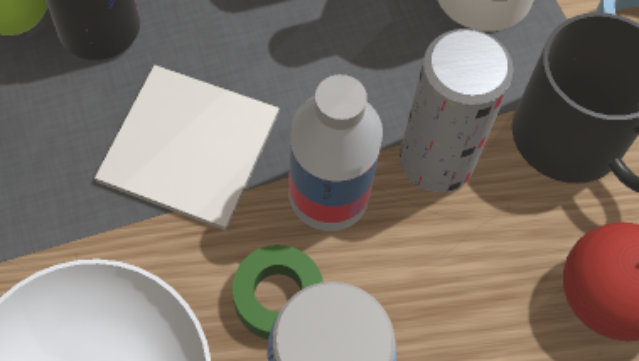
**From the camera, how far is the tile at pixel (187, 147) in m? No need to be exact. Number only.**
0.70

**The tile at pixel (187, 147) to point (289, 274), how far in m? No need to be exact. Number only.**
0.12

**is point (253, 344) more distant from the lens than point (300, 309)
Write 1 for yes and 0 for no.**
1

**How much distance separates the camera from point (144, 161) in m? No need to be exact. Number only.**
0.69

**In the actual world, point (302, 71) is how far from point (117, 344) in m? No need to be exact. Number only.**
0.24

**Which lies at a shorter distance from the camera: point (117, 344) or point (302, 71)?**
point (117, 344)

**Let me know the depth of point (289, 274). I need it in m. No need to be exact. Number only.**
0.66

